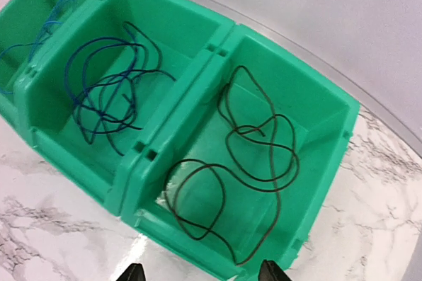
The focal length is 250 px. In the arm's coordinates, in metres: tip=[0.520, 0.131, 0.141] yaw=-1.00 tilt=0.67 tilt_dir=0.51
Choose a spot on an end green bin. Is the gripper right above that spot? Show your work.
End green bin: at (171, 150)
Going straight down, the gripper lands at: (196, 245)
Gap right in the picture ≈ -0.017 m
Gap up in the picture ≈ 0.068 m
Picture right, in the arm's axes = (cos(yaw), sin(yaw)) = (cos(-1.00), sin(-1.00)) = (0.540, -0.841)
Picture up, in the arm's axes = (-sin(yaw), cos(yaw)) = (0.841, 0.540)
Move = gap right × picture right + gap up × picture up = -0.017 × (0.540, -0.841) + 0.068 × (0.841, 0.540) = (0.048, 0.051) m
Goal = tip + move = (0.520, 0.131) + (0.048, 0.051) = (0.568, 0.182) m
Distance to move = √(0.048² + 0.051²) = 0.070 m
Lined up (within 0.02 m)? 0.070 ≥ 0.02, so no
